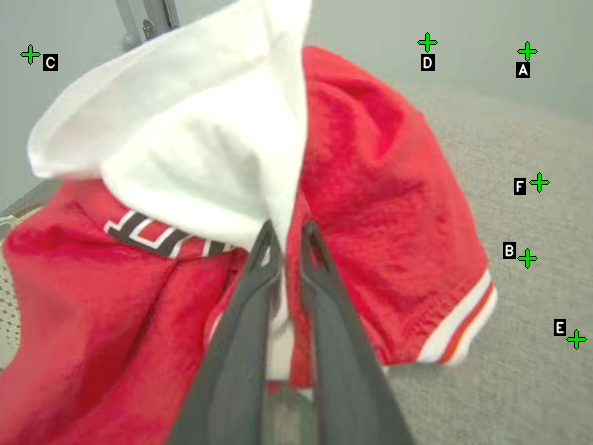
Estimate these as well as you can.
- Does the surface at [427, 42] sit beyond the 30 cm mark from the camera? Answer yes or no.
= Yes
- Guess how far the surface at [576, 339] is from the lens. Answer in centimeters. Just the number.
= 12.9
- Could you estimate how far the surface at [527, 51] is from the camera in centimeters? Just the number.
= 44.9
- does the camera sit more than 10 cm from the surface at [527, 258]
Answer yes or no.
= Yes
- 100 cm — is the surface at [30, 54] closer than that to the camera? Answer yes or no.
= Yes
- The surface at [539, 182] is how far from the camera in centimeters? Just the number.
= 18.6
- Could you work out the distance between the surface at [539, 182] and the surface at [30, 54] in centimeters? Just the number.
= 70.4
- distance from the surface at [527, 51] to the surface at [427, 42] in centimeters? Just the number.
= 14.4
